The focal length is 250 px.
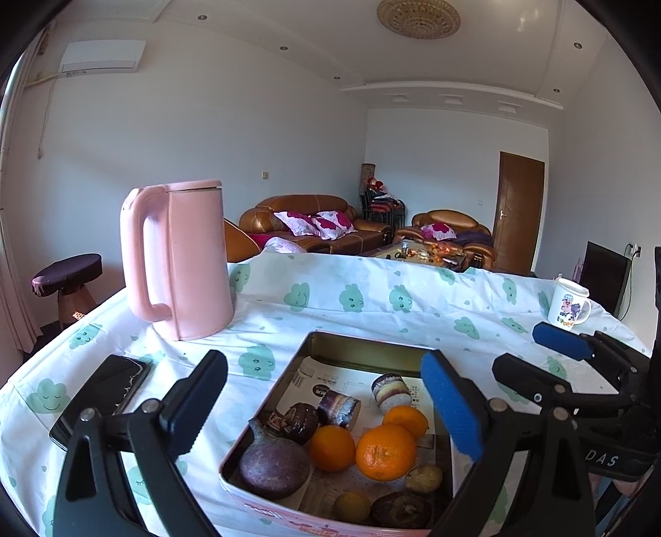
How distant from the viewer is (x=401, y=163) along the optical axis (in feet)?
13.766

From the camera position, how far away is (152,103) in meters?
1.428

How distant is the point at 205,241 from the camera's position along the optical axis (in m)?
0.306

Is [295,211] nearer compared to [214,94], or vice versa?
[214,94]

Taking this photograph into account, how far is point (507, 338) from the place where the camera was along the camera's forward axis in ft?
1.115

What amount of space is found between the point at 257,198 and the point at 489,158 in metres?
3.842

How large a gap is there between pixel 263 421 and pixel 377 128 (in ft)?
17.243

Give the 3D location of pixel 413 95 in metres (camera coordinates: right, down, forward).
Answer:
(1.512, -3.133, 3.176)

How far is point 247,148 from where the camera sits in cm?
247.5

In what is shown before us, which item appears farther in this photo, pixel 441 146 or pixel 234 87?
pixel 441 146

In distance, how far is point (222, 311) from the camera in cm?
35.3

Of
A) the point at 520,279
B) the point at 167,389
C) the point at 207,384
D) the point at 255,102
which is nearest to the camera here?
the point at 207,384

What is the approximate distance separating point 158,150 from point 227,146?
2.588 feet

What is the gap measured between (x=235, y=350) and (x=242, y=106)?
2.916 meters

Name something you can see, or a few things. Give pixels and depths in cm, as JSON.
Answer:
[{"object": "tin", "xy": [355, 351], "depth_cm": 28.1}]

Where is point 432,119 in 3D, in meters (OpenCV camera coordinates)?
(1.995, -2.981, 3.613)

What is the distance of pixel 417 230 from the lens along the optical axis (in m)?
3.515

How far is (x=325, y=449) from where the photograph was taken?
6.16 inches
